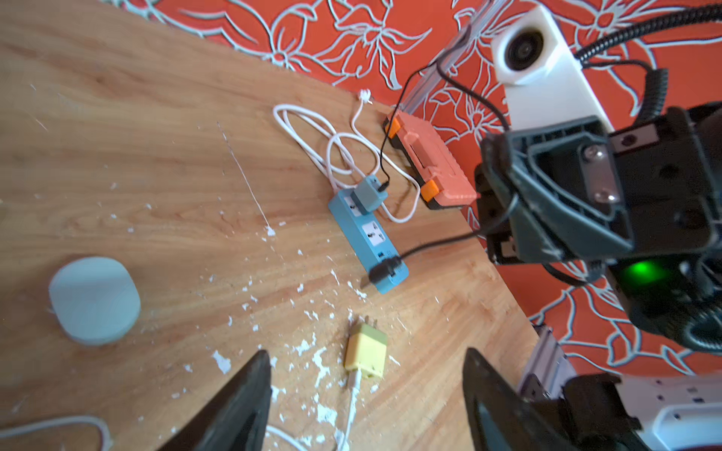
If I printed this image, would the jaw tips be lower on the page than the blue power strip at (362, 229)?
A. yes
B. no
A
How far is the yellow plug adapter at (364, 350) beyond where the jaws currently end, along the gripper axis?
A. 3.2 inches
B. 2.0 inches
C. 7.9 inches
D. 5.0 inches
D
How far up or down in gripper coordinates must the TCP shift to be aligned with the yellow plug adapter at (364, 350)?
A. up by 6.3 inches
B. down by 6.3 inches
B
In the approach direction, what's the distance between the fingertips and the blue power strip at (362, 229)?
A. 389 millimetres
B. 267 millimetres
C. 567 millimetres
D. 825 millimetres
B
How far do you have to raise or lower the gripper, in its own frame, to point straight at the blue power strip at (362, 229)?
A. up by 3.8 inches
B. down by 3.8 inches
B
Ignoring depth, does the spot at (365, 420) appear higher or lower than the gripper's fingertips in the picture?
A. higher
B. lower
B
